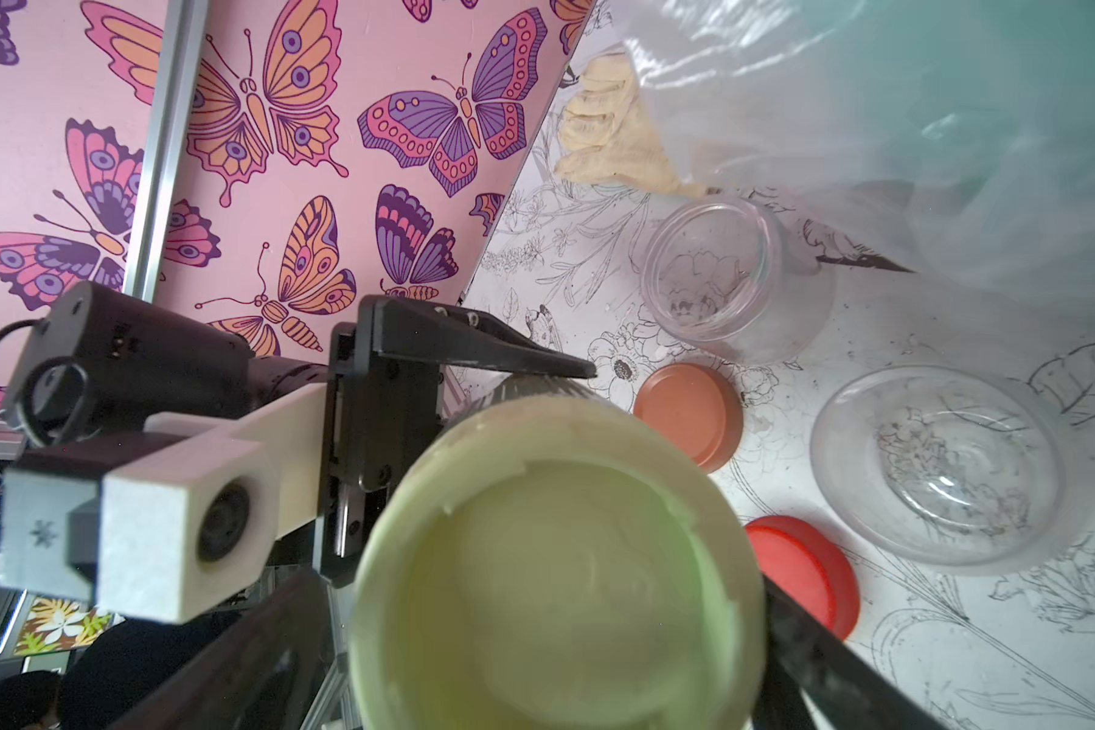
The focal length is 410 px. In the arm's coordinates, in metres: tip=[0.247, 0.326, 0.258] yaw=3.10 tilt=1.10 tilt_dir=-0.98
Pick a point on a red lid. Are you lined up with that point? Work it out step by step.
Red lid: pixel (802, 561)
Going straight down, the gripper lands at: (524, 592)
Offset right in the image ≈ -0.014 m (measured parallel to the ground, though from here the point appears right of the landing spot)
Offset up in the image ≈ -0.008 m (measured parallel to the ground, though from here the point appears above the landing spot)
Image right, in the arm's axes = (cos(yaw), sin(yaw)) = (cos(3.10), sin(3.10)) = (-0.999, 0.042)
Image up, in the arm's axes = (-sin(yaw), cos(yaw)) = (-0.042, -0.999)
Move = offset right * image right + offset up * image up = -0.014 * (-0.999, 0.042) + (-0.008) * (-0.042, -0.999) = (0.014, 0.007) m
Target = tip + move = (0.247, 0.326) + (0.014, 0.007) = (0.261, 0.333) m
Length of the move = sqrt(0.014^2 + 0.007^2) = 0.016 m
Lined up (within 0.02 m)? 0.016 < 0.02, so yes
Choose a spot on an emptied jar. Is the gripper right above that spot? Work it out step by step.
Emptied jar: pixel (736, 292)
Going straight down, the gripper lands at: (524, 592)
Offset right in the image ≈ 0.004 m
Offset up in the image ≈ 0.120 m
Image right, in the arm's axes = (cos(yaw), sin(yaw)) = (cos(3.10), sin(3.10)) = (-0.999, 0.042)
Image up, in the arm's axes = (-sin(yaw), cos(yaw)) = (-0.042, -0.999)
Move = offset right * image right + offset up * image up = 0.004 * (-0.999, 0.042) + 0.120 * (-0.042, -0.999) = (-0.009, -0.120) m
Target = tip + move = (0.247, 0.326) + (-0.009, -0.120) = (0.238, 0.206) m
Length of the move = sqrt((-0.009)^2 + (-0.120)^2) = 0.120 m
Lined up (within 0.02 m)? 0.120 >= 0.02, so no
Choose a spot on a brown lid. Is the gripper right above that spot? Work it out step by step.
Brown lid: pixel (688, 401)
Going straight down, the gripper lands at: (524, 592)
Offset right in the image ≈ -0.075 m (measured parallel to the ground, though from here the point appears right of the landing spot)
Offset up in the image ≈ 0.093 m
Image right, in the arm's axes = (cos(yaw), sin(yaw)) = (cos(3.10), sin(3.10)) = (-0.999, 0.042)
Image up, in the arm's axes = (-sin(yaw), cos(yaw)) = (-0.042, -0.999)
Move = offset right * image right + offset up * image up = -0.075 * (-0.999, 0.042) + 0.093 * (-0.042, -0.999) = (0.071, -0.096) m
Target = tip + move = (0.247, 0.326) + (0.071, -0.096) = (0.318, 0.230) m
Length of the move = sqrt(0.071^2 + (-0.096)^2) = 0.119 m
Lined up (within 0.02 m)? 0.119 >= 0.02, so no
